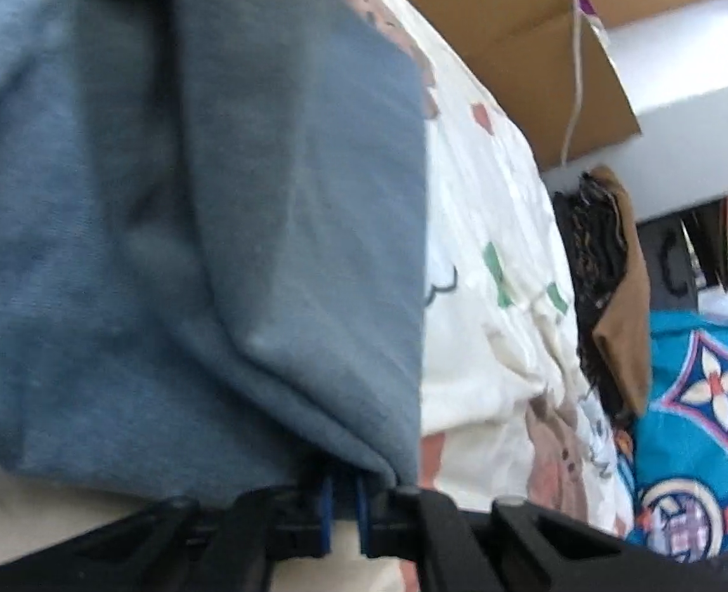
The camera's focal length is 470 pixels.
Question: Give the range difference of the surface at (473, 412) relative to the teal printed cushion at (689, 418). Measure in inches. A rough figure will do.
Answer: Roughly -16 inches.

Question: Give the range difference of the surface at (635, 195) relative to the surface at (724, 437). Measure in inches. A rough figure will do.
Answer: Roughly 5 inches.

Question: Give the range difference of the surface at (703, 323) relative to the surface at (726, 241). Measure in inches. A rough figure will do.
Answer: Roughly -5 inches.

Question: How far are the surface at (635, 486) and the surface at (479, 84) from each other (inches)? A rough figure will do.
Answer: Around 27 inches.

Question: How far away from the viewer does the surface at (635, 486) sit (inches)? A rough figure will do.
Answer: It's 26 inches away.

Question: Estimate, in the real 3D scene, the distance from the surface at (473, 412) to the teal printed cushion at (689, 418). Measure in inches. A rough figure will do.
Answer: It comes to 26 inches.

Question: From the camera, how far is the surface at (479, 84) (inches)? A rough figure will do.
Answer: 24 inches or so.

